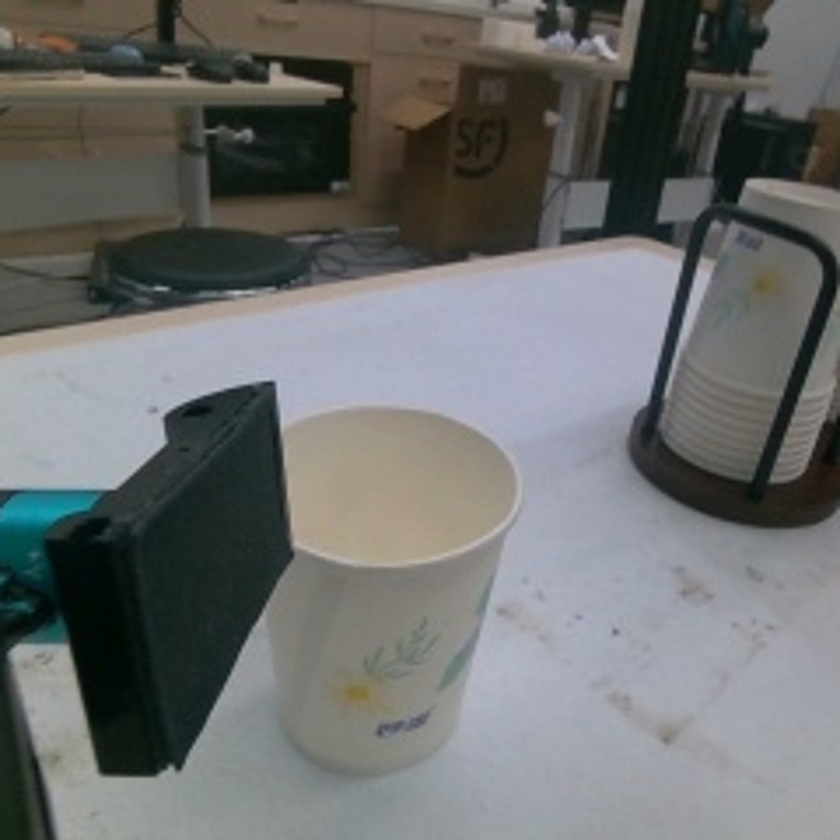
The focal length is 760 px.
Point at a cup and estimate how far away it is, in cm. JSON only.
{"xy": [397, 579], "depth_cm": 16.9}
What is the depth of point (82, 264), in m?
2.149
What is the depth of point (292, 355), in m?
0.436
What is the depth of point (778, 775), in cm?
22.5
